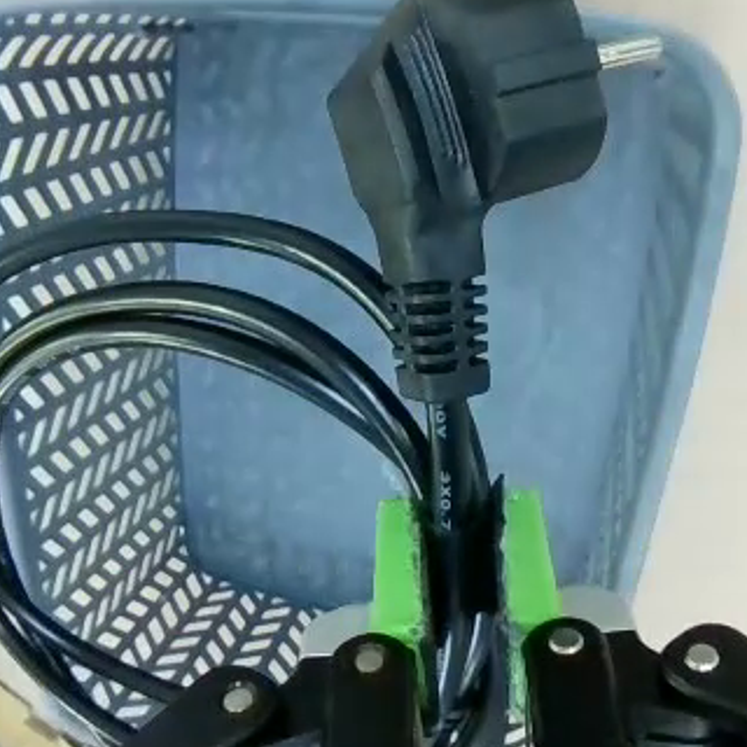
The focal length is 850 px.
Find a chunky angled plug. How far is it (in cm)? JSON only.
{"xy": [465, 110], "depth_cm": 11.9}
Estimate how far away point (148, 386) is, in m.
0.381
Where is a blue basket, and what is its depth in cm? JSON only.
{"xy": [190, 507], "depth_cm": 43.2}
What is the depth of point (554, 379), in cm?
33.7
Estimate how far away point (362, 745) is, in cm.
9.2
